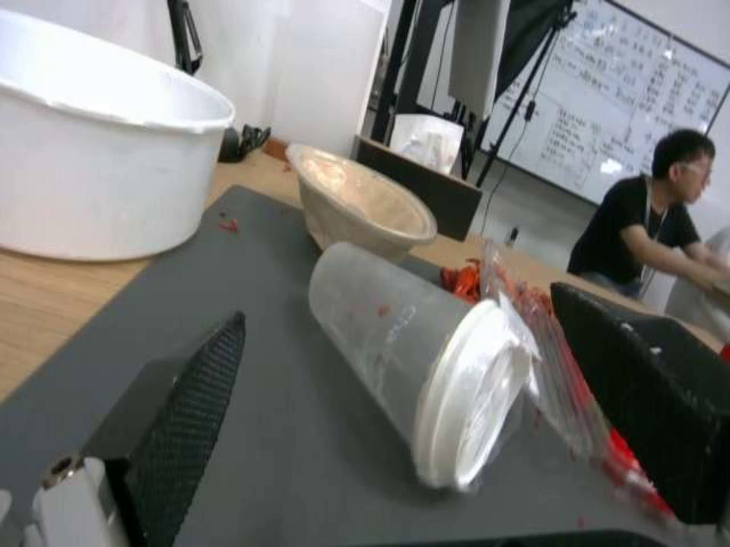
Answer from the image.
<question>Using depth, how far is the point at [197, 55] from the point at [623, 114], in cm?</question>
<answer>283.4</answer>
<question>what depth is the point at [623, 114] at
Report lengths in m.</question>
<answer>2.477</answer>
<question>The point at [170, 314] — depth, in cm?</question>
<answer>27.0</answer>
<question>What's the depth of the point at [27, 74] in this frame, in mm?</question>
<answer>341</answer>
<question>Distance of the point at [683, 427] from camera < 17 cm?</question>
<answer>yes</answer>
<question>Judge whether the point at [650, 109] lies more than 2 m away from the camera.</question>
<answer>yes</answer>
